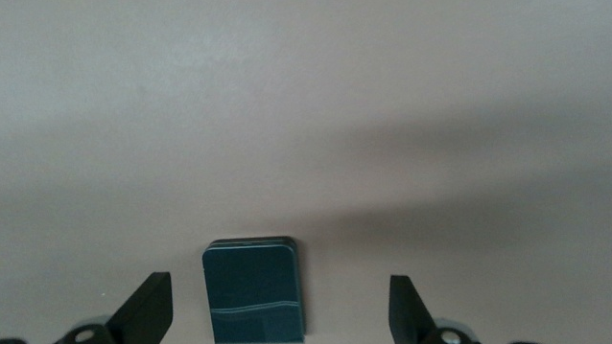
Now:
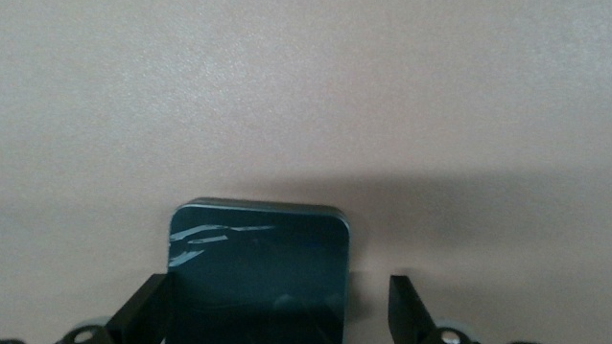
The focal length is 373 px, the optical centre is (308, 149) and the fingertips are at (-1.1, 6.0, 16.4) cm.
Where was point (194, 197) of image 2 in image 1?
[213, 240]
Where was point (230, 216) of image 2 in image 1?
[247, 253]
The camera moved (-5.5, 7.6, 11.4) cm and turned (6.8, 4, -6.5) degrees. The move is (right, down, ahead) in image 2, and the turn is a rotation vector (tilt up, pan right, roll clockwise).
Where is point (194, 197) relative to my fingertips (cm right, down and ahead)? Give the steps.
Same point in image 1: (213, 240)
Lens distortion: small
Corrected for the turn = (213, 240) rotated by (-6.8, -4, 6.5) degrees = (168, 277)
Disparity in y = 277 − 197 = 80 px
Pixels from centre = 277 − 149 = 128 px
Depth = (focal length × move down − pixels from centre × move ahead) ÷ disparity = (373 × 7.6 − 128 × 11.4) ÷ 80 = (2834.8 − 1459.2) ÷ 80 = 1375.6 ÷ 80 = 17.2 cm
Right of the camera = (x − centre x) × depth ÷ focal length = (194 − 308) × 17.2 ÷ 373 = -5.3 cm
Down from the camera = (y − centre y) × depth ÷ focal length = (197 − 149) × 17.2 ÷ 373 = 2.2 cm
Offset = (right, down, depth) − fingertips = (-5.3, 2.2, 17.2) − (-1.1, 6.0, 16.4) = (-4.2, -3.8, 0.8) cm
Between the fingers? no
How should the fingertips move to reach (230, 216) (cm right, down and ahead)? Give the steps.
Same point in image 1: (247, 253)
Lens distortion: small
Corrected for the turn = (247, 253) rotated by (-6.8, -4, 6.5) degrees = (202, 295)
Disparity in y = 295 − 216 = 79 px
Pixels from centre = 295 − 149 = 146 px
Depth = (focal length × move down − pixels from centre × move ahead) ÷ disparity = (373 × 7.6 − 146 × 11.4) ÷ 79 = (2834.8 − 1664.4) ÷ 79 = 1170.4 ÷ 79 = 14.8 cm
Right of the camera = (x − centre x) × depth ÷ focal length = (230 − 308) × 14.8 ÷ 373 = -3.1 cm
Down from the camera = (y − centre y) × depth ÷ focal length = (216 − 149) × 14.8 ÷ 373 = 2.7 cm
Offset = (right, down, depth) − fingertips = (-3.1, 2.7, 14.8) − (-1.1, 6.0, 16.4) = (-2.0, -3.3, -1.6) cm
Between the fingers? no
